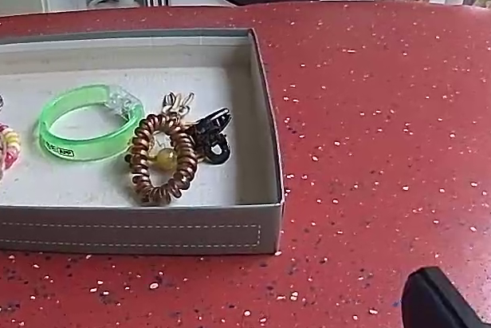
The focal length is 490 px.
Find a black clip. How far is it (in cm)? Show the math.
Pixel: (209, 130)
Edge pixels: (209, 163), (211, 114)
Apparent size = √((211 - 209)² + (163 - 114)²) = 49 px
Actual size ≈ 3.1 cm
Distance = focal length × actual size / apparent size = 490 × 3.1 / 49 = 31.0 cm
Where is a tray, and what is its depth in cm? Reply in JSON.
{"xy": [76, 216], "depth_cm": 23.5}
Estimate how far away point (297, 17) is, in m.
0.504
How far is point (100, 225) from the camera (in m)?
0.239
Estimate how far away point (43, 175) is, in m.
0.303
